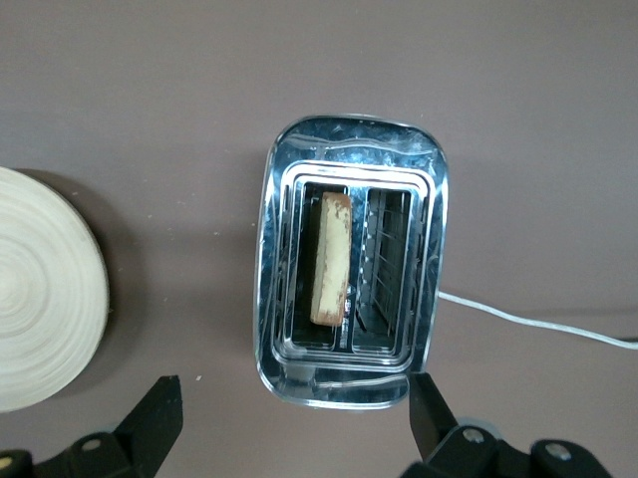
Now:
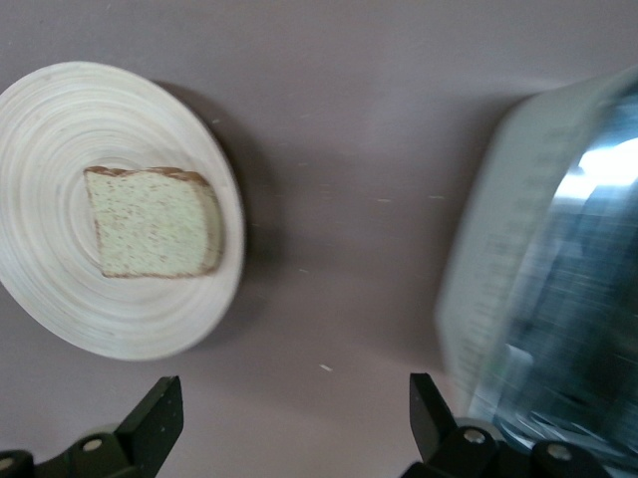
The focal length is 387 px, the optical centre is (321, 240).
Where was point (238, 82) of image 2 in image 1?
[89, 162]
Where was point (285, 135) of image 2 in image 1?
[132, 197]
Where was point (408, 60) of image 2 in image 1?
[211, 133]
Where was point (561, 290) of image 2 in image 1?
[275, 256]
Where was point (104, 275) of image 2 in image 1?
out of view
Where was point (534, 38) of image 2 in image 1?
[291, 110]
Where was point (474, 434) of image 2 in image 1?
on the gripper
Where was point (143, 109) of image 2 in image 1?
[8, 191]
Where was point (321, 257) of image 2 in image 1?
[177, 285]
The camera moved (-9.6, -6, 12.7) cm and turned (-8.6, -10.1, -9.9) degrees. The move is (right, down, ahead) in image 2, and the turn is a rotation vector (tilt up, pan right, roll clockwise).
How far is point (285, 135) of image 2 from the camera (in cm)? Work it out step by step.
In image 1: (132, 197)
Lens distortion: small
With the camera's turn undone = (132, 197) rotated by (8.6, 10.1, 9.9) degrees = (220, 116)
Parallax in x = 220 − 285 = -65 px
Pixels from centre = 220 − 321 = -101 px
Depth = (focal length × move right − pixels from centre × move ahead) ÷ parallax = (387 × (-9.6) − (-101) × 12.7) ÷ (-65) = (-3715.2 − (-1282.7)) ÷ (-65) = -2432.5 ÷ (-65) = 37.4 cm
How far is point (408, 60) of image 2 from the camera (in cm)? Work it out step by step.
In image 1: (211, 133)
Lens distortion: small
With the camera's turn undone = (211, 133) rotated by (8.6, 10.1, 9.9) degrees = (303, 59)
Parallax in x = 303 − 408 = -105 px
Pixels from centre = 303 − 321 = -18 px
Depth = (focal length × move right − pixels from centre × move ahead) ÷ parallax = (387 × (-9.6) − (-18) × 12.7) ÷ (-105) = (-3715.2 − (-228.6)) ÷ (-105) = -3486.6 ÷ (-105) = 33.2 cm
